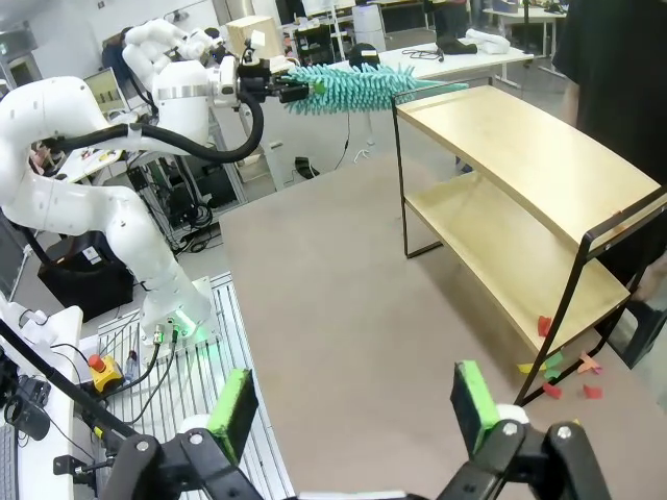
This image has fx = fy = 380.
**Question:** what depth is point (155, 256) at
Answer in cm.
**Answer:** 77.5

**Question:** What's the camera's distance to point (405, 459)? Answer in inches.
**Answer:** 19.8

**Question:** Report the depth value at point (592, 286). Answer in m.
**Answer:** 0.463

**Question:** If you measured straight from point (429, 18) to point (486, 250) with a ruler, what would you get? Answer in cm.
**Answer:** 667.9

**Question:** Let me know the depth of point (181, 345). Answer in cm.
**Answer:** 90.2

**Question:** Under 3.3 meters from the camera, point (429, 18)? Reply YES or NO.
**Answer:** NO

